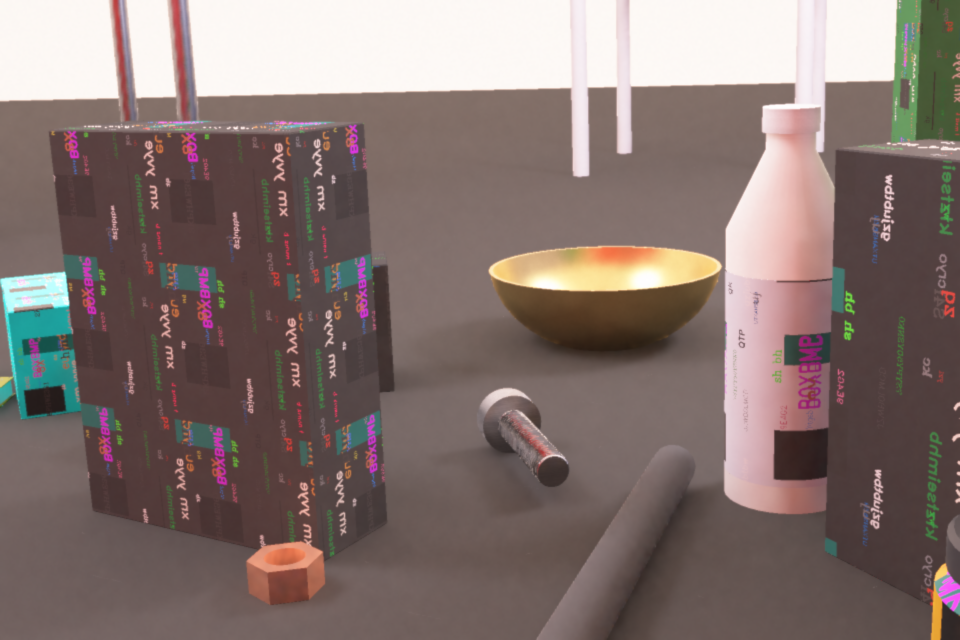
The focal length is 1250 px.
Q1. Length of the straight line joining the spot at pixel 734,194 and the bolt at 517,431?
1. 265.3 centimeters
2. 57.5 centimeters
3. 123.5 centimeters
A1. 3

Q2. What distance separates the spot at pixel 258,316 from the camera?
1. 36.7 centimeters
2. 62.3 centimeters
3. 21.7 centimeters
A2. 2

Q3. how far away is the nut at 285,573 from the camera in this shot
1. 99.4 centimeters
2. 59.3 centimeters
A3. 2

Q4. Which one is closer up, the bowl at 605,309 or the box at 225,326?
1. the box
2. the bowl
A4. 1

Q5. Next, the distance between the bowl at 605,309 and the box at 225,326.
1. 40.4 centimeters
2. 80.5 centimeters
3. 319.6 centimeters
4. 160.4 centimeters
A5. 1

